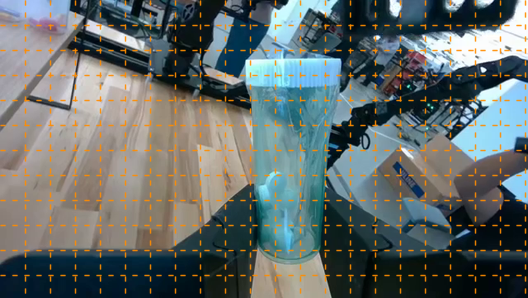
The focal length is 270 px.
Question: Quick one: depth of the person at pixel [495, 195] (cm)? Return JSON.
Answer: {"answer_cm": 72.3}

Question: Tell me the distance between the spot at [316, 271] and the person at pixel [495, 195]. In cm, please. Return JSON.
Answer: {"answer_cm": 63.0}

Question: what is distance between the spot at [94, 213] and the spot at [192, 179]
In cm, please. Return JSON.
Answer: {"answer_cm": 14.9}

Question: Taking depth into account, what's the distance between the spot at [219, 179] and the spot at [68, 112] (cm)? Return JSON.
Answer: {"answer_cm": 25.7}

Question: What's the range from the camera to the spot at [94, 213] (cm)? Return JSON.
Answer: {"answer_cm": 31.5}

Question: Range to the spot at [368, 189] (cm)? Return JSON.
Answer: {"answer_cm": 293.4}

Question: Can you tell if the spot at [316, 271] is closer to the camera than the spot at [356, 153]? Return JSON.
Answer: {"answer": true}

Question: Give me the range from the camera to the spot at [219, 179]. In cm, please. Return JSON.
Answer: {"answer_cm": 47.0}

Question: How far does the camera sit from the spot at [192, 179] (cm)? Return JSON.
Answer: {"answer_cm": 43.6}

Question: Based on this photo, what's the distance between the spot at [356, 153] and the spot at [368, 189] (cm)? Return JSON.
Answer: {"answer_cm": 76.7}

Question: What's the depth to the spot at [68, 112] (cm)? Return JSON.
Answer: {"answer_cm": 41.0}

